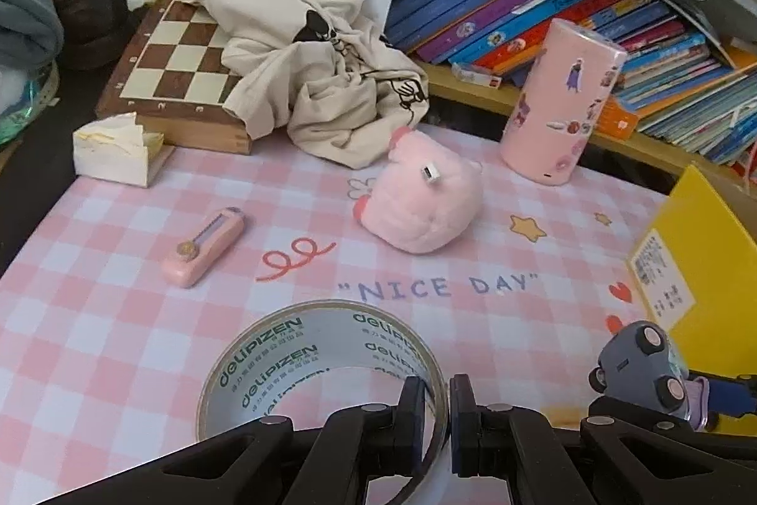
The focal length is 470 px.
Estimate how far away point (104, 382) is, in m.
0.198
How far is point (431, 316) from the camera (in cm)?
30.4
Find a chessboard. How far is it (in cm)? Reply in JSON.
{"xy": [173, 61], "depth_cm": 32.5}
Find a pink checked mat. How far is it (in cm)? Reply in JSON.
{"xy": [97, 318], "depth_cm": 22.1}
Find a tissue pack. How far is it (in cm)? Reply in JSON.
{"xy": [112, 149], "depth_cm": 28.2}
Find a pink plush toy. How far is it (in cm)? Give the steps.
Location: (425, 198)
Edges: (394, 248), (451, 150)
Size in the image = sqrt((451 - 394)^2 + (248 - 150)^2) = 113 px
Physical size ≈ 7.7 cm
Depth = focal length * physical size / size in the image = 470 * 7.7 / 113 = 32.0 cm
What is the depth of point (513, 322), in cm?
32.1
